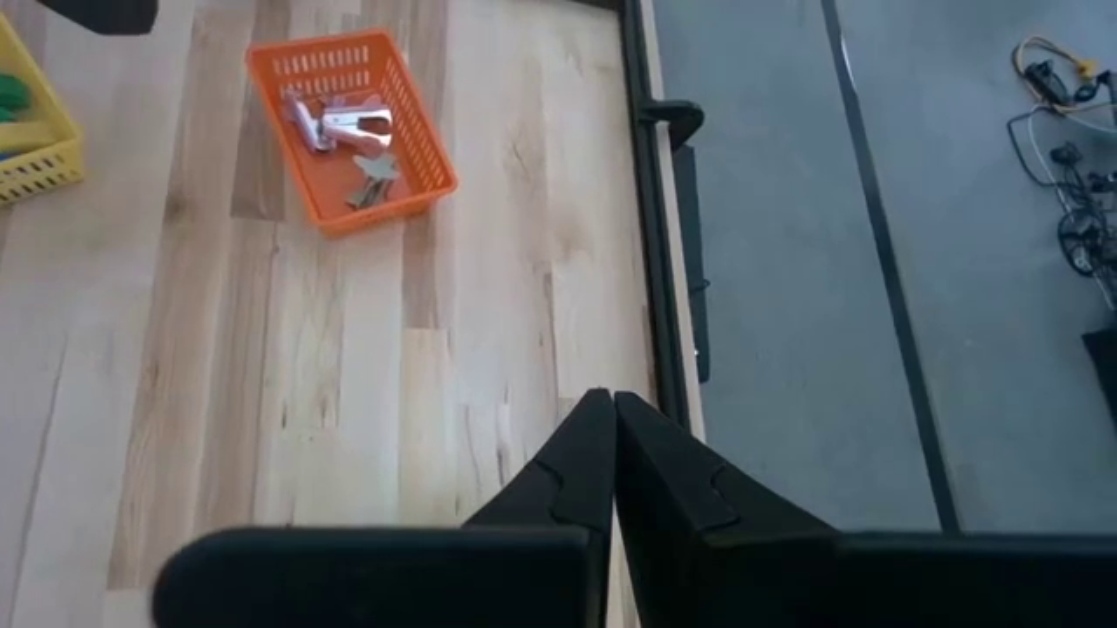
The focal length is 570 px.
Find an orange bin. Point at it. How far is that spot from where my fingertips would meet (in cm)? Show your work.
Where the fingertips would meet: pixel (614, 412), depth ≈ 10.9 cm
Orange bin: pixel (351, 67), depth ≈ 47.5 cm
Forward = object depth - fingertip depth = 47.5 - 10.9 = 36.6 cm
Right of the fingertips ≈ -18.5 cm
Down from the fingertips ≈ -22.8 cm
Distance = sqrt(forward^2 + right^2 + down^2) = sqrt(36.6^2 + (-18.5)^2 + (-22.8)^2) = 46.9 cm
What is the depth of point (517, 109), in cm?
55.4
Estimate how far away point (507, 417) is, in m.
0.466
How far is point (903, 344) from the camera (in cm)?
182.6
